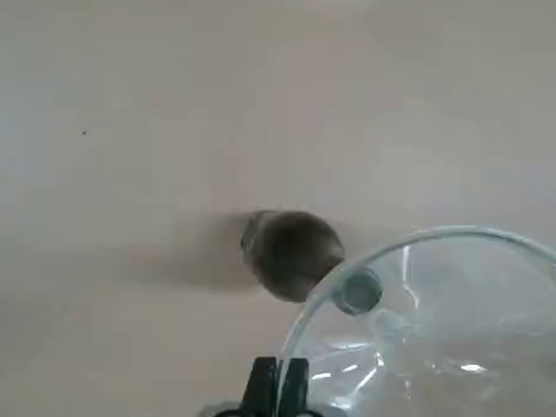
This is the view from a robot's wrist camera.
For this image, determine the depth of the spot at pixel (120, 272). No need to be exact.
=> 53cm
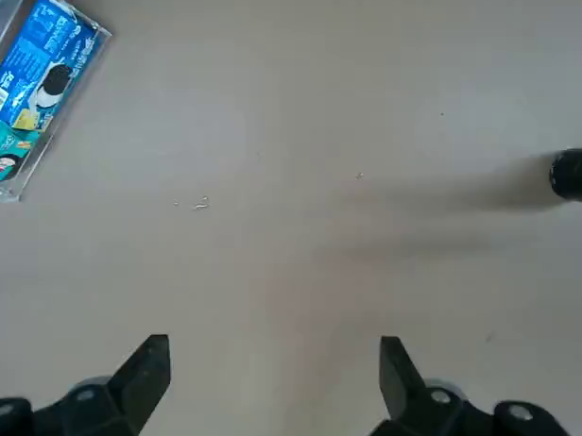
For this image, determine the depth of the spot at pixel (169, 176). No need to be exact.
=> 60cm
